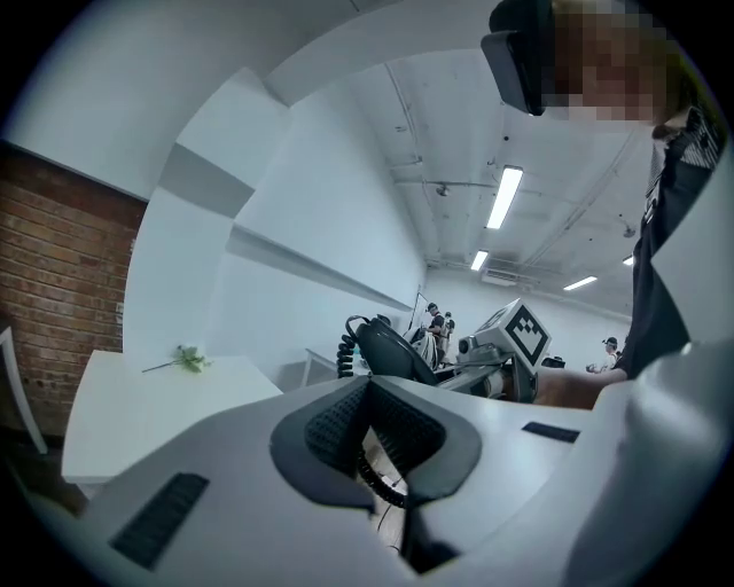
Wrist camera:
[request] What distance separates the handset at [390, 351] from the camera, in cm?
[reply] roughly 15.7 centimeters
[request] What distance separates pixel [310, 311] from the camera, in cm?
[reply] roughly 128.6 centimeters
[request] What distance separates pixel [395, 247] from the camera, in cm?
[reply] roughly 220.8 centimeters
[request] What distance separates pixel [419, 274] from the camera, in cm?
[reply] roughly 357.3 centimeters
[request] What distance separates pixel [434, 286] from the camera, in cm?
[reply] roughly 405.9 centimeters
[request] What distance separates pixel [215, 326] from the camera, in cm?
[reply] roughly 70.8 centimeters
